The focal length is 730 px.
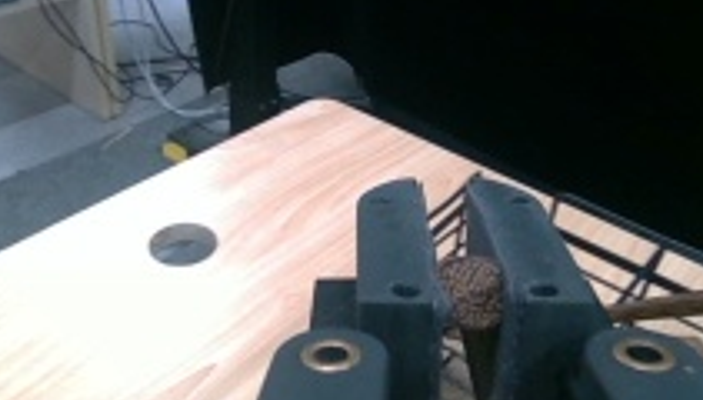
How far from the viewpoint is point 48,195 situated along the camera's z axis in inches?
62.16

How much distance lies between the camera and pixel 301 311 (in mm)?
489

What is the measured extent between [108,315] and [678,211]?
115.9cm

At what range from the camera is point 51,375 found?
43.3cm

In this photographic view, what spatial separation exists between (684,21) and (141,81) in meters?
1.41

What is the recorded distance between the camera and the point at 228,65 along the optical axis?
1646 millimetres

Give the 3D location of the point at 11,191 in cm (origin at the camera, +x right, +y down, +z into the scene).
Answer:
(-73.8, -1.8, 158.5)

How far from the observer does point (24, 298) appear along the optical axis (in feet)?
1.59

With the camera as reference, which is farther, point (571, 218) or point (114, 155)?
point (114, 155)

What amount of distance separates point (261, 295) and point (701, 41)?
3.246ft

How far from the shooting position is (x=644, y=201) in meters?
1.38

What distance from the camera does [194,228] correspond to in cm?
55.4

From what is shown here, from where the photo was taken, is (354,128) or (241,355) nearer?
(241,355)

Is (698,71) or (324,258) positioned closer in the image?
(324,258)

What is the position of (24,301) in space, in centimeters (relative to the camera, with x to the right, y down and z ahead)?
(-21.5, 6.7, 48.0)

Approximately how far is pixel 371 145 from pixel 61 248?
0.28 m

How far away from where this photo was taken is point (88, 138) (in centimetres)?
178.0

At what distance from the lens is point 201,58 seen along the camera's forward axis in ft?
5.37

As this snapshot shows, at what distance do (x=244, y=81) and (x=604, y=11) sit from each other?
79.8 cm

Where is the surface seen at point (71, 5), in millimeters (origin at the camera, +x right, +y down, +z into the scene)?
(-642, -448, 1672)

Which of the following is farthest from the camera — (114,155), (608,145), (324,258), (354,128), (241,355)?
(114,155)

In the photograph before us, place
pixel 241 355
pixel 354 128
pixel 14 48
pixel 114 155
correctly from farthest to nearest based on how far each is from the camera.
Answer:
pixel 14 48 → pixel 114 155 → pixel 354 128 → pixel 241 355

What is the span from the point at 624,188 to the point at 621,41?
29.1cm
